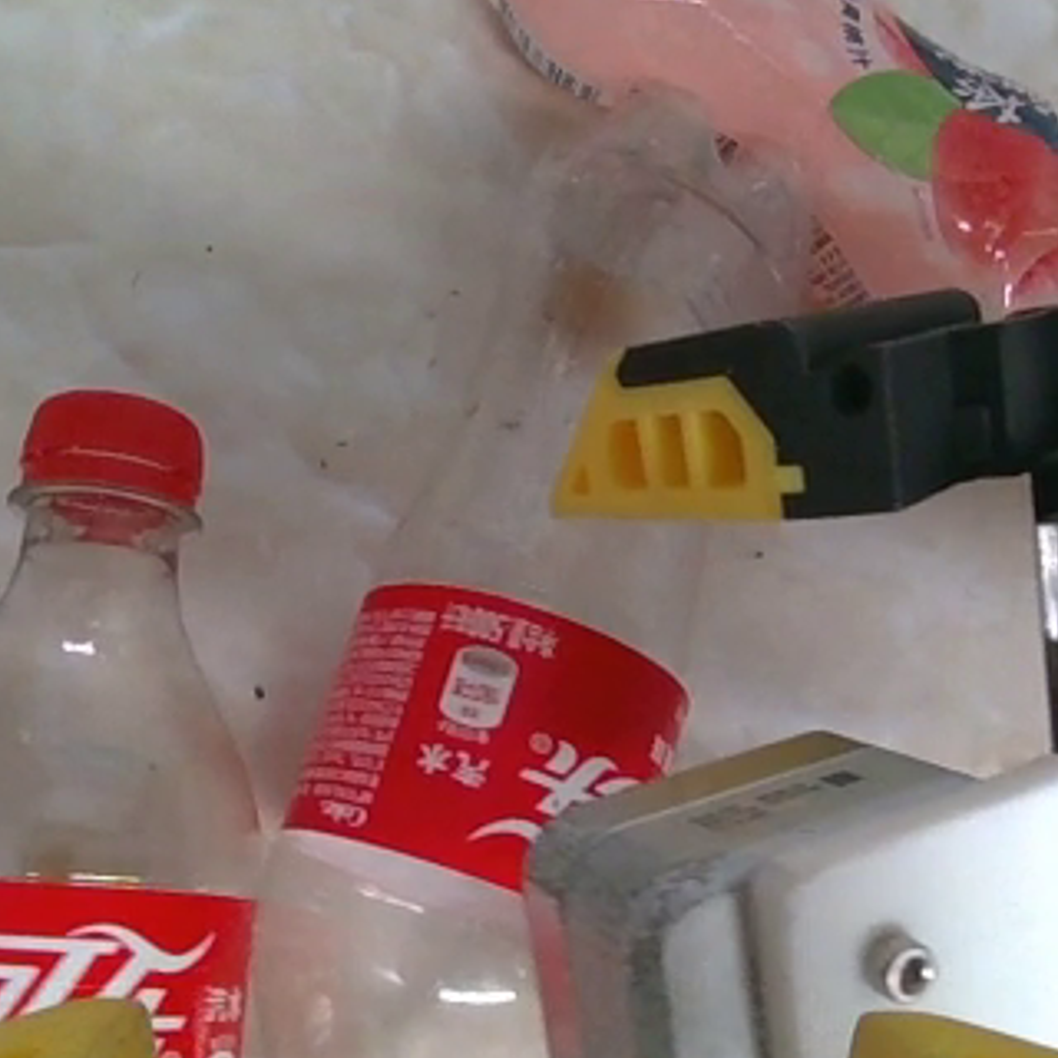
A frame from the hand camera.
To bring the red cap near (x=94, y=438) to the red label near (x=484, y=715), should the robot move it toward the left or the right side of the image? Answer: right
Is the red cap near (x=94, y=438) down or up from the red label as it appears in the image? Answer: up
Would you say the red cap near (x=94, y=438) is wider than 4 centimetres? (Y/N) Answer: N
